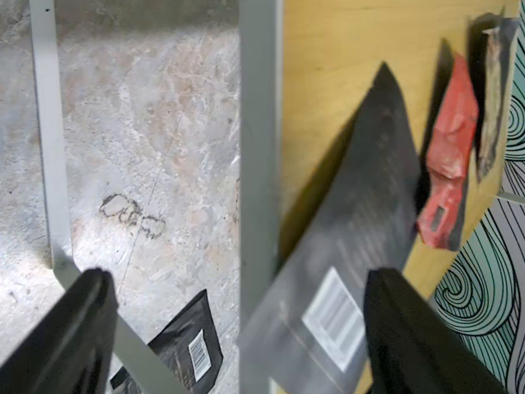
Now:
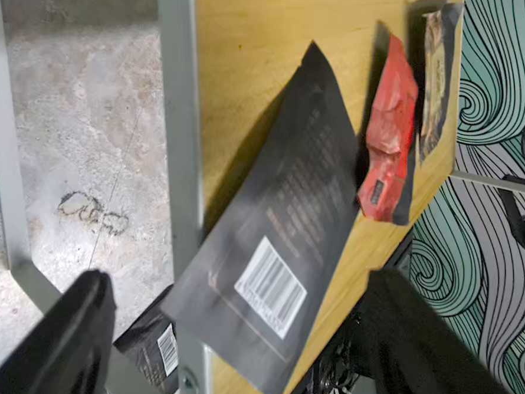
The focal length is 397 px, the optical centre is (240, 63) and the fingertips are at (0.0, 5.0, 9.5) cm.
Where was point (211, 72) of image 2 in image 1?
[293, 96]
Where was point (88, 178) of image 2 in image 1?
[129, 181]
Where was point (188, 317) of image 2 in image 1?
[257, 349]
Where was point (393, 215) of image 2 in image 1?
[448, 241]
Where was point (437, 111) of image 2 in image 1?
[493, 131]
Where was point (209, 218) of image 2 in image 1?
[283, 247]
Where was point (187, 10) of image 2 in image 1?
[272, 31]
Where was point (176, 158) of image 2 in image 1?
[250, 183]
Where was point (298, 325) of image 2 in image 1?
[358, 358]
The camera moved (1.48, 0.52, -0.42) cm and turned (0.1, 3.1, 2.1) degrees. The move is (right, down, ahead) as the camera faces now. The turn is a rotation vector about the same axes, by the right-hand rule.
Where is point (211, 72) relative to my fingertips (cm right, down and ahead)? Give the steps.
Same point in image 1: (293, 96)
Lens distortion: small
Without the rotation = (293, 96) rotated by (-0.1, -3.1, -2.1) degrees = (272, 95)
Parallax in x = 272 - 211 = 61 px
Pixels from centre = 272 - 240 = 32 px
Depth = (focal length · move right - pixels from centre · move ahead) / parallax = (397 · 1.48 - 32 · (-0.42)) / 61 = (587.56 - (-13.44)) / 61 = 601 / 61 = 9.9 cm
Right of the camera = (x - centre x) · depth / focal length = (211 - 240) · 9.9 / 397 = -0.7 cm
Down from the camera = (y - centre y) · depth / focal length = (72 - 63) · 9.9 / 397 = 0.2 cm
From the fingertips = (right, down, depth) - fingertips = (-0.7, 0.2, 9.9) - (0.0, 5.0, 9.5) = (-0.7, -4.8, 0.4) cm
Is that point where the fingertips would close? no
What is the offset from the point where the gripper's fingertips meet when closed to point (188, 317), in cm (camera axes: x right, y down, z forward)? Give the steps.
Same point in image 1: (257, 349)
Lens distortion: small
Without the rotation = (257, 349) rotated by (-0.1, -3.1, -2.1) degrees = (246, 349)
Parallax in x = 246 - 188 = 58 px
Pixels from centre = 246 - 240 = 6 px
Depth = (focal length · move right - pixels from centre · move ahead) / parallax = (397 · 1.48 - 6 · (-0.42)) / 58 = (587.56 - (-2.52)) / 58 = 590.08 / 58 = 10.2 cm
Right of the camera ≈ -1.3 cm
Down from the camera ≈ 6.1 cm
From the fingertips = (right, down, depth) - fingertips = (-1.3, 6.1, 10.2) - (0.0, 5.0, 9.5) = (-1.3, 1.1, 0.7) cm
Is that point where the fingertips would close? maybe
